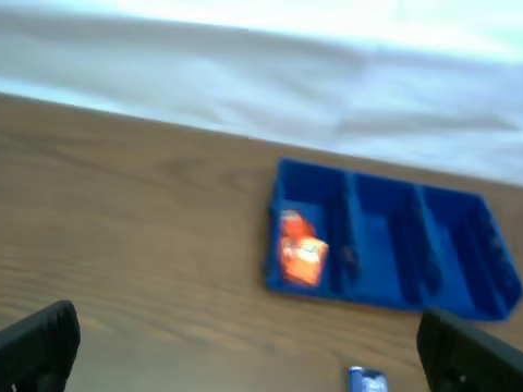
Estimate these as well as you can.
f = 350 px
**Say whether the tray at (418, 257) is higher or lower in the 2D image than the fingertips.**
In the 2D image, the tray at (418, 257) appears higher than the fingertips.

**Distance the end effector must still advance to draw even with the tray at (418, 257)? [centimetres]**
About 30.8 centimetres, forward only.

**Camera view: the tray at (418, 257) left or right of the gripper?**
Right, I think.

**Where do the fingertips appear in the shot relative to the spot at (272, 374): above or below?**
In the shot, the fingertips are above the spot at (272, 374).

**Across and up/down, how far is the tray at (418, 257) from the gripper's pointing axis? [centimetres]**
It's 20.6 centimetres right and 19.4 centimetres down in the gripper's frame.

